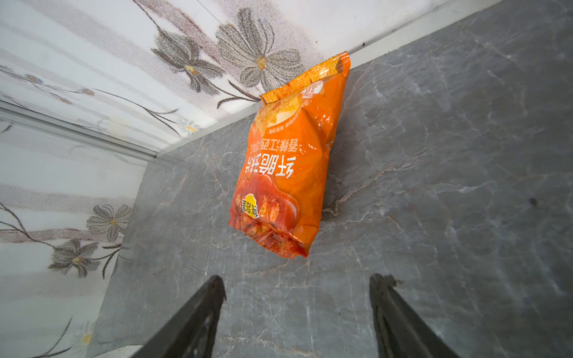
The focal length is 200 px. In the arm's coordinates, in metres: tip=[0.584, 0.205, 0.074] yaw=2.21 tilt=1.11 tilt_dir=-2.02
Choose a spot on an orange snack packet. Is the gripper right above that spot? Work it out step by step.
Orange snack packet: at (279, 193)
Going straight down, the gripper lands at: (349, 284)
Error right in the picture ≈ -0.028 m
Error up in the picture ≈ 0.056 m
Picture right, in the arm's axes = (cos(yaw), sin(yaw)) = (cos(2.21), sin(2.21)) = (-0.597, 0.803)
Picture up, in the arm's axes = (-sin(yaw), cos(yaw)) = (-0.803, -0.597)
Move = error right · picture right + error up · picture up = -0.028 · (-0.597, 0.803) + 0.056 · (-0.803, -0.597) = (-0.028, -0.056) m
Goal = tip + move = (0.584, 0.205) + (-0.028, -0.056) = (0.556, 0.149) m
Distance to move = √((-0.028)² + (-0.056)²) = 0.063 m
Lined up (within 0.02 m)? 0.063 ≥ 0.02, so no
